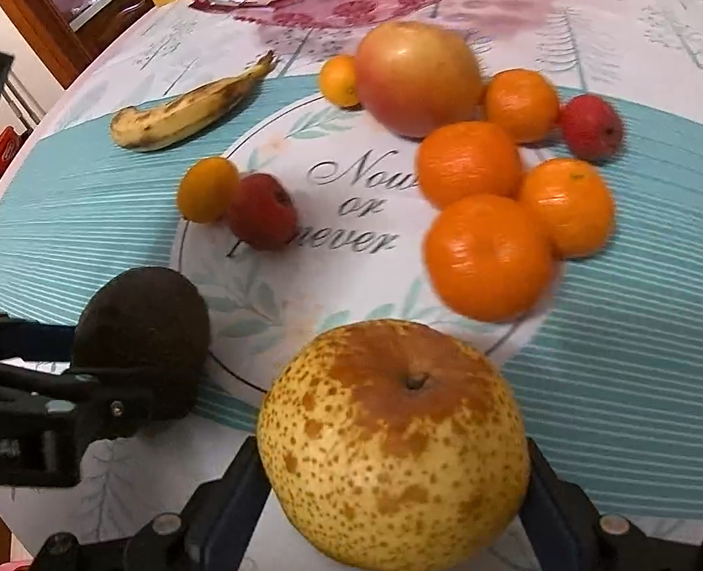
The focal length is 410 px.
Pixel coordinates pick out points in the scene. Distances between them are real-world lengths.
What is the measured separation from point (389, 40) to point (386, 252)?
99 millimetres

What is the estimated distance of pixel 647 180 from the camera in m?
0.16

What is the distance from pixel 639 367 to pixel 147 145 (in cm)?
31.4

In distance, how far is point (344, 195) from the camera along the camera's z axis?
19.4cm

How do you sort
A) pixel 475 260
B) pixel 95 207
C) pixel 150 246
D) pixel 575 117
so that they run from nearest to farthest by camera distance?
1. pixel 475 260
2. pixel 575 117
3. pixel 150 246
4. pixel 95 207

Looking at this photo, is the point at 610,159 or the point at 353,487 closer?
the point at 353,487

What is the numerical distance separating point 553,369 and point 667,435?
0.180 feet

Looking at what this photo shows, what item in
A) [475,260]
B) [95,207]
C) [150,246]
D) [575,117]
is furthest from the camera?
[95,207]

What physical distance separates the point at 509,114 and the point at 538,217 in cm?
6.9

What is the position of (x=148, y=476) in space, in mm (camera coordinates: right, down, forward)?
(-95, 83, 152)

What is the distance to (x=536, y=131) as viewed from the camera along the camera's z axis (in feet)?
0.55

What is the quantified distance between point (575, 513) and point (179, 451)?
0.505 ft

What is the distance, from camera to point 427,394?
0.261ft

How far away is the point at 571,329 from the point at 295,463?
0.380ft

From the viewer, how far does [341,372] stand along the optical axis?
8.4cm

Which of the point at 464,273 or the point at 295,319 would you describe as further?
the point at 295,319

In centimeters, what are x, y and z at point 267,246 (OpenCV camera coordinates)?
(-3.7, -1.8, 17.7)

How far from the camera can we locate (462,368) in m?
0.09

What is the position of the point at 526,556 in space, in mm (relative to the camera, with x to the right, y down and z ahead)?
(59, 91, 105)

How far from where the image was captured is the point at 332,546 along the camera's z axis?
0.07 meters

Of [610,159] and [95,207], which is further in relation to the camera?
[95,207]

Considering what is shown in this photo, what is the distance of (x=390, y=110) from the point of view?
0.582 ft

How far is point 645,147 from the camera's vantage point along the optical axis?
6.68 inches
